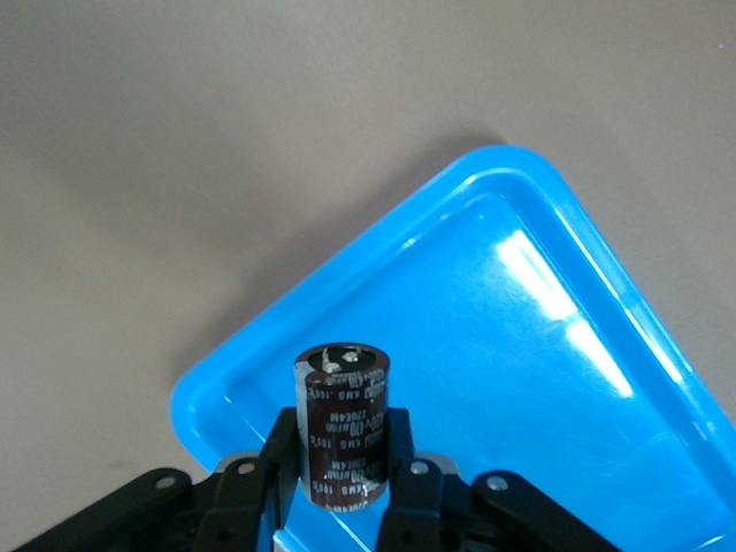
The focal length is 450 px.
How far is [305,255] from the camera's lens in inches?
10.50

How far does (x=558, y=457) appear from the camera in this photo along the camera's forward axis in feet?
0.945

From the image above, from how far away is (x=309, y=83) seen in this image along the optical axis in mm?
243

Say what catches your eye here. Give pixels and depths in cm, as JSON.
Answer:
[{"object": "dark brown electrolytic capacitor", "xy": [345, 392], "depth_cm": 12.8}]

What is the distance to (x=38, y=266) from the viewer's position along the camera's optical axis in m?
0.278

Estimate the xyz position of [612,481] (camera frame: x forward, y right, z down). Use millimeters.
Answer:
(290, 158, 132)

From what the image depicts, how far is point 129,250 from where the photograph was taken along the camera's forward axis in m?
0.272

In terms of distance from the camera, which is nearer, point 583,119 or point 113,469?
point 583,119

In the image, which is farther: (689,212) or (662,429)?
(662,429)

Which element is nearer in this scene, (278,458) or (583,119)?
(278,458)

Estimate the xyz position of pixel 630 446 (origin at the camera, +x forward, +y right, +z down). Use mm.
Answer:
(284, 166, 106)

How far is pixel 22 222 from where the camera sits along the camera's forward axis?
0.891ft

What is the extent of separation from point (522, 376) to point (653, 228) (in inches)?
4.50

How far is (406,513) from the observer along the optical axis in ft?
0.303

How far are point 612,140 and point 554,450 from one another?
0.631ft

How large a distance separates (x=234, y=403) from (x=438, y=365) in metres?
0.135

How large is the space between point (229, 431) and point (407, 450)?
188 millimetres

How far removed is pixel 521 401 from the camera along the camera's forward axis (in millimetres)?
280
